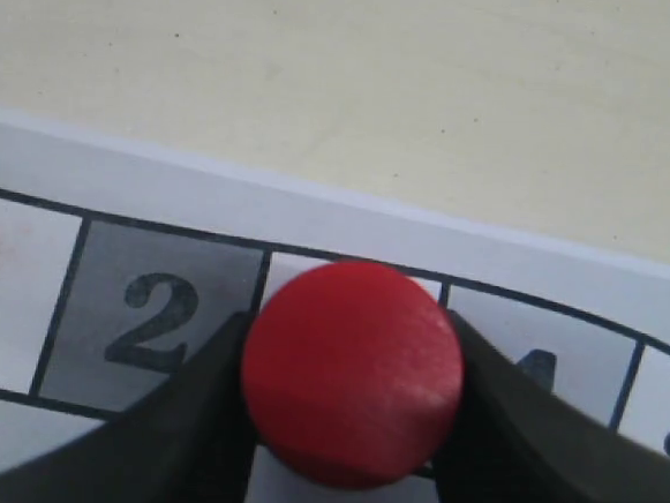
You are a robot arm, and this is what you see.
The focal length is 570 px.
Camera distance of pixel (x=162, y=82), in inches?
About 6 in.

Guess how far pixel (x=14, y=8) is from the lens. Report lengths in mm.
About 144 mm.

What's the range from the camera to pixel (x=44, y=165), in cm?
About 14 cm.

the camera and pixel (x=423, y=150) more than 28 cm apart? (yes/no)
No.

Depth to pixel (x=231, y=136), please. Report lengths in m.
About 0.14 m.

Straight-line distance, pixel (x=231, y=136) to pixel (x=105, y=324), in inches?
About 2 in.

